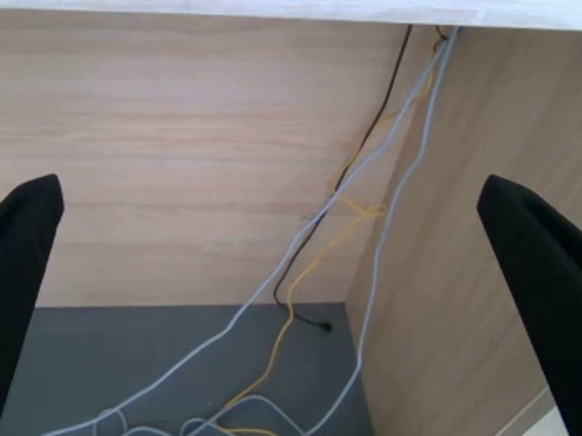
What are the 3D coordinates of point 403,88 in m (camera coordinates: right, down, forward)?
(0.164, -0.192, 0.853)

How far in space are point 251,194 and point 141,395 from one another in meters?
0.461

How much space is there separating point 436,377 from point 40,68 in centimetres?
74.1

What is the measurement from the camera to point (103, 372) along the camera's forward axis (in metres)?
1.080

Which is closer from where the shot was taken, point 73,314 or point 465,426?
point 465,426

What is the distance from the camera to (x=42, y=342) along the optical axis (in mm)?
1092

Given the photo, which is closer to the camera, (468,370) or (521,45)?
(521,45)

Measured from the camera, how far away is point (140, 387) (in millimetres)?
1078

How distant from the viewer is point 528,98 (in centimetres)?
64.8

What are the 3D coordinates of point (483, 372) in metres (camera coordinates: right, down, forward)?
(0.244, 0.201, 0.747)

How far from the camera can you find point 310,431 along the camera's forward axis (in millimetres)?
1091

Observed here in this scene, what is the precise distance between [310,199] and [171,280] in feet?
1.174

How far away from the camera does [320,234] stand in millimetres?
1085

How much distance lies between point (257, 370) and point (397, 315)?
327 millimetres

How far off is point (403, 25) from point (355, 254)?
1.624 ft

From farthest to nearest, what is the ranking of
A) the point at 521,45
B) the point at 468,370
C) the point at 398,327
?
1. the point at 398,327
2. the point at 468,370
3. the point at 521,45

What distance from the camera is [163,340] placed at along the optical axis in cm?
113.9

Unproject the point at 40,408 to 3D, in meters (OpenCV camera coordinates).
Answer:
(-0.487, 0.371, 1.021)

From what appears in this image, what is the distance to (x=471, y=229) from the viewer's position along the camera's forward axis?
768 mm

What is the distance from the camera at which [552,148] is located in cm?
61.2

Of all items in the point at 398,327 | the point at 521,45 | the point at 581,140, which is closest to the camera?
the point at 581,140

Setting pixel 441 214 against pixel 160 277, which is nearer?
pixel 441 214

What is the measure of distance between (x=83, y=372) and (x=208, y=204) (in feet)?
1.424
